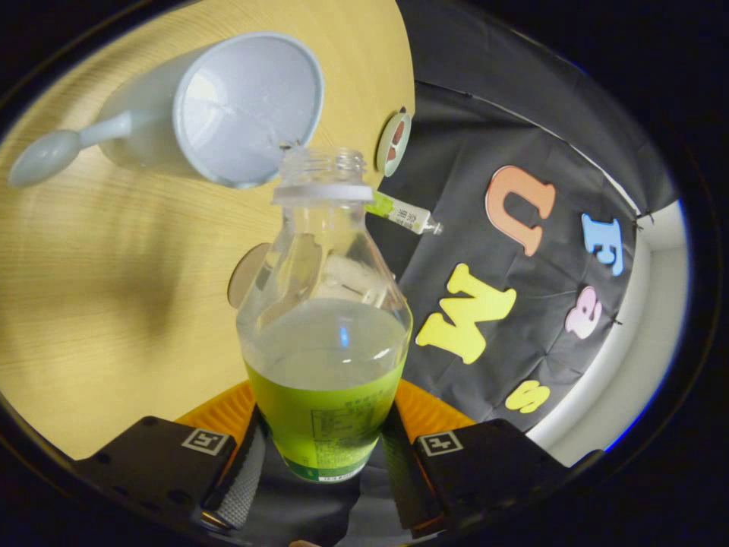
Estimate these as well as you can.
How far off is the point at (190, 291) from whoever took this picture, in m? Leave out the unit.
0.252
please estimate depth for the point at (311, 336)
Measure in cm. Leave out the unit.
7.1
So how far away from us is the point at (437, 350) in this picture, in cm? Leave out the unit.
80.9
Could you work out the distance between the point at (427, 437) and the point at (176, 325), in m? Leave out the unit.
0.325
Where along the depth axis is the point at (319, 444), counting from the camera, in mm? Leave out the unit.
81
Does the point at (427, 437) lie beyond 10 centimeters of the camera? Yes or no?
No.
